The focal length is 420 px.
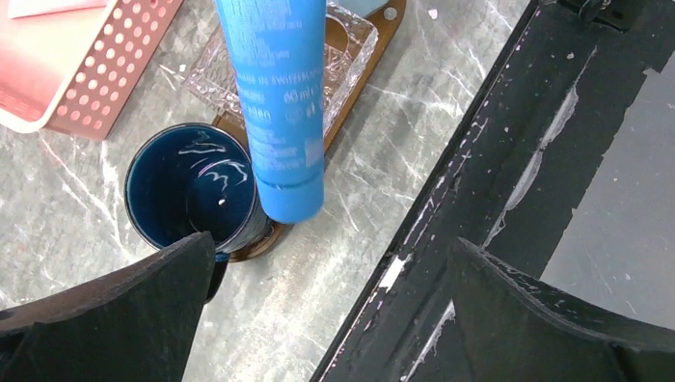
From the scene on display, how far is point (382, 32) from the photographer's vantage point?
1.202 ft

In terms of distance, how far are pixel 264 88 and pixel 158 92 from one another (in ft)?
1.018

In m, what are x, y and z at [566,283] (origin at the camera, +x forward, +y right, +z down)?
(0.352, 0.198, 0.080)

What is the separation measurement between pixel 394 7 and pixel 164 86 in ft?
0.750

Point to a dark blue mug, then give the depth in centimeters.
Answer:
(191,188), 34.8 centimeters

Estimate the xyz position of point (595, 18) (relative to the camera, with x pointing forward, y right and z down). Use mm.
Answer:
(372, 235, -157)

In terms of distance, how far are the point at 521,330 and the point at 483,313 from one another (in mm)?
24

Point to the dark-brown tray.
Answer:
(364,76)

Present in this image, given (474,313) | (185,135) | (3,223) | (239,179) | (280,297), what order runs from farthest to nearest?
(3,223) > (280,297) > (239,179) > (185,135) > (474,313)

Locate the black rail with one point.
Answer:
(517, 153)

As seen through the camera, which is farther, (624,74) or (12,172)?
(12,172)

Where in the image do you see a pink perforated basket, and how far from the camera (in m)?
(102, 68), 0.348 m

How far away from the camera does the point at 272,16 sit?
0.405 feet

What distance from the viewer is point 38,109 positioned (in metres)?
0.391

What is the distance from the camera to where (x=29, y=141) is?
0.407m

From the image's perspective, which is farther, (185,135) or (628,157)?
(628,157)

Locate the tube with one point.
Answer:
[271,77]

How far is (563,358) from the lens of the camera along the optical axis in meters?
0.070

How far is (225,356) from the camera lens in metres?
0.371

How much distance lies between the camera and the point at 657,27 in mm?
370

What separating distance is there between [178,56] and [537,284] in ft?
1.306

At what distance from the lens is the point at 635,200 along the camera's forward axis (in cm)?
35.6
